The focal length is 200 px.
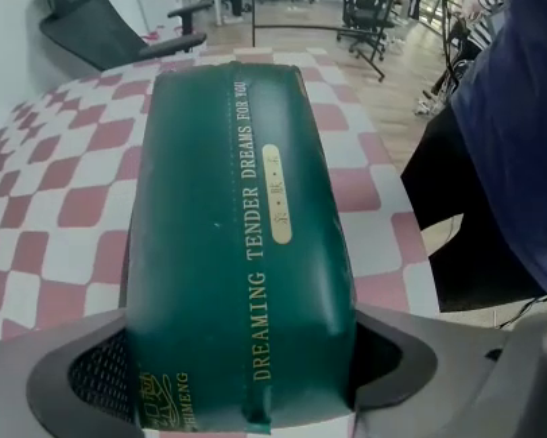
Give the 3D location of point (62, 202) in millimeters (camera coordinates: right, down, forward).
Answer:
(-305, -18, 202)

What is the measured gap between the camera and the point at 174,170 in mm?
83

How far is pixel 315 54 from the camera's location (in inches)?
15.81

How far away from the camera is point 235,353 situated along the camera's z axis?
0.072 m

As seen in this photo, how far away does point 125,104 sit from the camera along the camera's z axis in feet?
0.946

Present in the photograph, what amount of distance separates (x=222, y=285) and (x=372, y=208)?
0.734ft

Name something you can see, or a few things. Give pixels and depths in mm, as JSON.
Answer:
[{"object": "packet", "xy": [241, 248], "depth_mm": 78}]

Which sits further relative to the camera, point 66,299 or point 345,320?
point 66,299

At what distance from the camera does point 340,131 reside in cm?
29.2

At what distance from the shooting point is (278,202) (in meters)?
0.086

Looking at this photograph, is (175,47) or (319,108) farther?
(175,47)

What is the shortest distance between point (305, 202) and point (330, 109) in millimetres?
296

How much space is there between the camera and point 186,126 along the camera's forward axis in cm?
8.8

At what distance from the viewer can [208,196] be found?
0.269 feet

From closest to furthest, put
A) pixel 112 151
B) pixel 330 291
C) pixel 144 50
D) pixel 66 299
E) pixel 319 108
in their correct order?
pixel 330 291, pixel 66 299, pixel 112 151, pixel 319 108, pixel 144 50

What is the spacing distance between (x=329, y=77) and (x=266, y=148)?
387mm

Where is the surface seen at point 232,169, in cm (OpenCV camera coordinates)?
(-1.8, -2.2, 8.7)

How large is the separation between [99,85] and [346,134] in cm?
55.6
